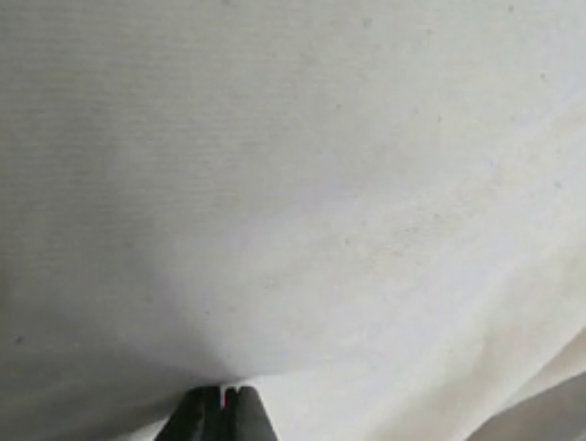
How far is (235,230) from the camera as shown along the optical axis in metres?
0.120

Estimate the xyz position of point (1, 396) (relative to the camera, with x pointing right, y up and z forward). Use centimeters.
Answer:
(-3.7, -2.2, 11.1)

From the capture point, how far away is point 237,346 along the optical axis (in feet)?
0.471

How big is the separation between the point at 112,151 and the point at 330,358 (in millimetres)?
87

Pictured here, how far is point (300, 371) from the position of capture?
0.167 metres

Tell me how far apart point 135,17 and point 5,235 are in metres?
0.027

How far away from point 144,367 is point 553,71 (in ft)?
0.266

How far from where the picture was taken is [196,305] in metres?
0.126

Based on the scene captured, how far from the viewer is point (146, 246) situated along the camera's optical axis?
10.9cm

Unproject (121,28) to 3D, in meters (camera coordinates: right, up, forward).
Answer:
(-0.016, 0.018, 0.086)

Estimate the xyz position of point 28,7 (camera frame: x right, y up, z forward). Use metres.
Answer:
(-0.023, 0.018, 0.078)

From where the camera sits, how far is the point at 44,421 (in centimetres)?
12.2

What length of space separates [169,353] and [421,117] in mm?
50

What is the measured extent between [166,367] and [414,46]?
5.8cm

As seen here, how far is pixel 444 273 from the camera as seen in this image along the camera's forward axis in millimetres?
179

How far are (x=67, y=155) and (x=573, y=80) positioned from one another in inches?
3.85

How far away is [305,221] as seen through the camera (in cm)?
13.1

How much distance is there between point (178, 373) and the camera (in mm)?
138
